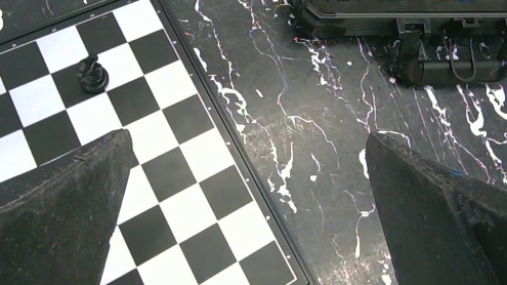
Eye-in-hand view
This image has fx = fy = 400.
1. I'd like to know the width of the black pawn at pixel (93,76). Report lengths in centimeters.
About 2.2 cm.
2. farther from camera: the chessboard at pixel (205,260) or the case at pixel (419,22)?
The case, by depth.
